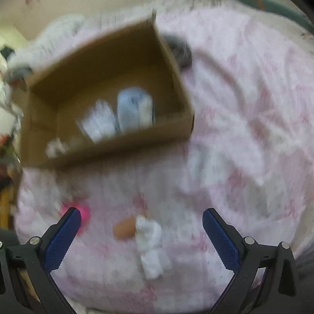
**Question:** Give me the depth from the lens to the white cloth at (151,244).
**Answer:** 0.138 metres

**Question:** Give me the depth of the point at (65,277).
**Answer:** 0.145 metres

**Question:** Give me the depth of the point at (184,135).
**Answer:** 0.203 metres

